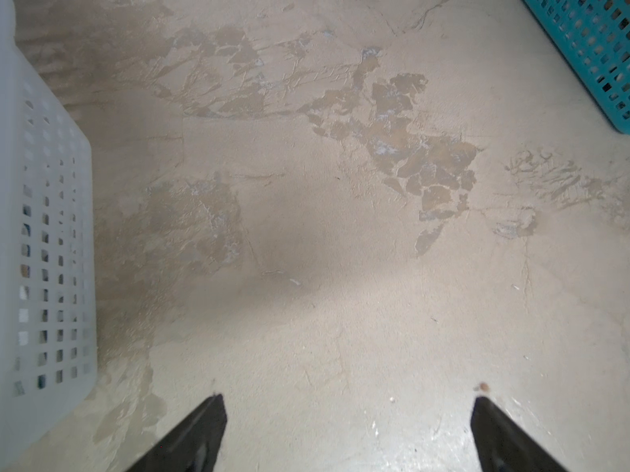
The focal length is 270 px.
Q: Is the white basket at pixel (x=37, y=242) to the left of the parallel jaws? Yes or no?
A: Yes
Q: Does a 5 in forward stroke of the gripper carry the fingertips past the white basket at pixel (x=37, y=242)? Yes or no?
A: Yes
